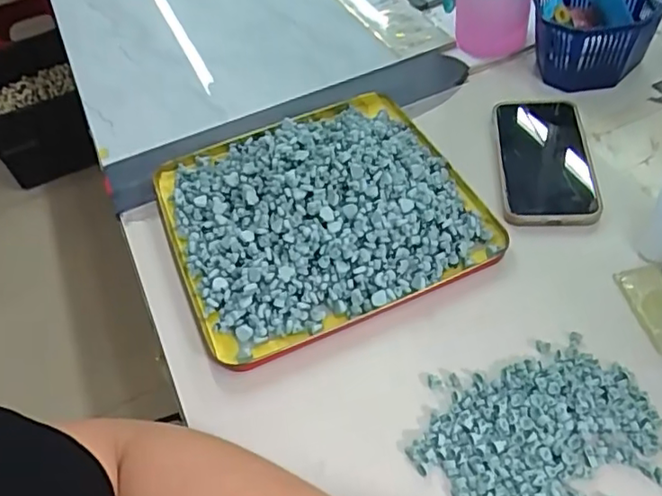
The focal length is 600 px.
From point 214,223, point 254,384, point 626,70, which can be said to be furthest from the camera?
point 626,70

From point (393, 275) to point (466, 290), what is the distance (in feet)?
0.19

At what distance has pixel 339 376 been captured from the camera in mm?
415

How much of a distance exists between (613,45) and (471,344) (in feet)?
1.16

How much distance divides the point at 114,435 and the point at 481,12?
0.56 meters

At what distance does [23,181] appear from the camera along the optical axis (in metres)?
2.08

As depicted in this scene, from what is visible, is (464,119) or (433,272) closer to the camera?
(433,272)

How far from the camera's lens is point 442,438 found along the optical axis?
0.37 m

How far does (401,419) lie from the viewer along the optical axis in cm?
38.6

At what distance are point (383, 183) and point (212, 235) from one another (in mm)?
146

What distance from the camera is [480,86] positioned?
0.64 metres

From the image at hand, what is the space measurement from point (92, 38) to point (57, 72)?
156.8 cm

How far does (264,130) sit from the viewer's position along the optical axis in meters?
0.58

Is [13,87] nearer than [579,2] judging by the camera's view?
No

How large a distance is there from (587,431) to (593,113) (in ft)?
1.12

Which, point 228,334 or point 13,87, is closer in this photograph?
point 228,334

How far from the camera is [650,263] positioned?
1.424 ft

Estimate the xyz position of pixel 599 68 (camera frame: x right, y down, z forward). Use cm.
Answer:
(26.9, -18.0, 58.6)

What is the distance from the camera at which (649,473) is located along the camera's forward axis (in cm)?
34.2

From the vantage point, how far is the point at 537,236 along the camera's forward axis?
46.7cm

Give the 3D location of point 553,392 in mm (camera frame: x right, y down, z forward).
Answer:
(142, 92, 374)

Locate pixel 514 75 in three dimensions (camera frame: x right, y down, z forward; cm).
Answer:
(20.5, -19.3, 66.2)

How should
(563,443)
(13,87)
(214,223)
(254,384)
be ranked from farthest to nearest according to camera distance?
(13,87) > (214,223) > (254,384) > (563,443)
